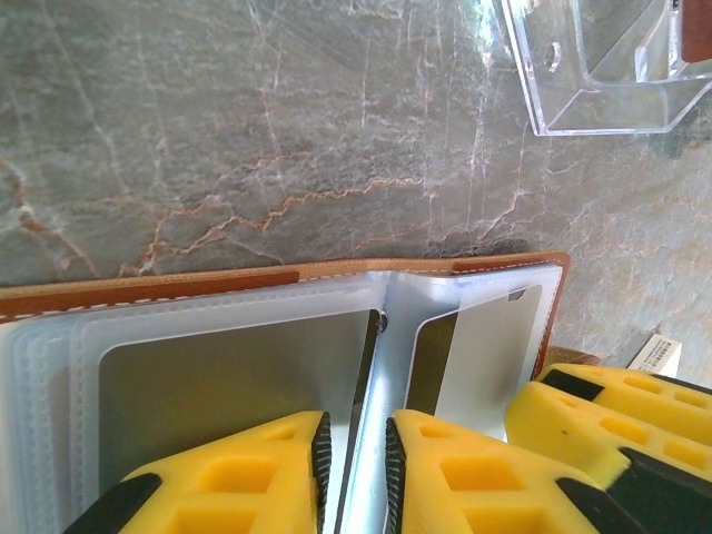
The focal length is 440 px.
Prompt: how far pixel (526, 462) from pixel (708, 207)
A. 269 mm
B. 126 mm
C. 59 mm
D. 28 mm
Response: A

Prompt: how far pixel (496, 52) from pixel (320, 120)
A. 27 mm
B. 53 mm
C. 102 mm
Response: B

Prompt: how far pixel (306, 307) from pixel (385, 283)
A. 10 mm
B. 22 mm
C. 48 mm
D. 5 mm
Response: B

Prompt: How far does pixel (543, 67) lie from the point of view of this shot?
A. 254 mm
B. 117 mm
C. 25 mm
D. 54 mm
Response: B

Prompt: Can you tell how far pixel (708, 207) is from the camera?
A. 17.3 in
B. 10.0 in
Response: B

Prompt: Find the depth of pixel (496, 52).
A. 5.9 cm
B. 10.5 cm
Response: B

